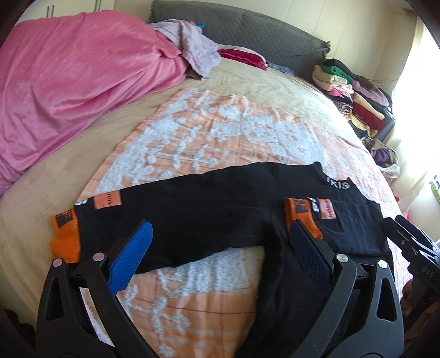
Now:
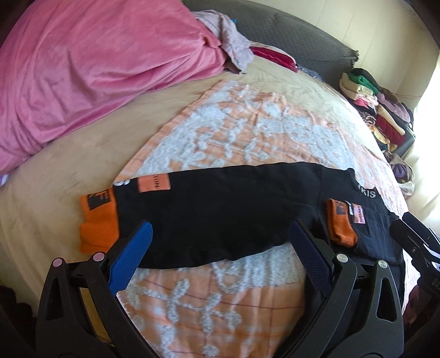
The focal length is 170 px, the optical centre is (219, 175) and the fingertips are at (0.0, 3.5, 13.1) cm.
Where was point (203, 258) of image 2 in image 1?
[147, 266]
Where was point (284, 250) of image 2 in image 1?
[232, 256]
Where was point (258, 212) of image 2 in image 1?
[200, 219]
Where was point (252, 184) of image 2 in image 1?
[196, 192]
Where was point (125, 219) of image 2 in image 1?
[85, 234]
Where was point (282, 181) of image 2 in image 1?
[229, 186]
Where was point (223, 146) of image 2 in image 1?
[172, 157]
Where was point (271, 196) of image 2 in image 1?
[215, 203]
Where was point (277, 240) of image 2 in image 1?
[215, 247]
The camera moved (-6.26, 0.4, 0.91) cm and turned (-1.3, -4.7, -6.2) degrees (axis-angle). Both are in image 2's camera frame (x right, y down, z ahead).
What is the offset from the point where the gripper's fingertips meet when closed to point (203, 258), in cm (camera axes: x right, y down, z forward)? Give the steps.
Match in image 1: (147, 266)
Lens distortion: too large to triangulate
Estimated depth ≈ 16.3 cm
Right of the camera ≈ -1.7 cm
Down from the camera ≈ 8.8 cm
From the fingertips = (right, down, depth) − fingertips = (-1.7, 8.8, 16.3) − (0.0, 3.5, 13.1) = (-1.7, 5.3, 3.2) cm
If I closed now, would that point be between the fingertips? no
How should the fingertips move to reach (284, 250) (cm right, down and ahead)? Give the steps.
Match in image 1: (232, 256)
Lens distortion: too large to triangulate
Estimated depth ≈ 19.5 cm
Right of the camera ≈ 8.4 cm
Down from the camera ≈ 9.8 cm
From the fingertips = (right, down, depth) − fingertips = (8.4, 9.8, 19.5) − (0.0, 3.5, 13.1) = (8.4, 6.3, 6.4) cm
If I closed now, would that point be between the fingertips? no
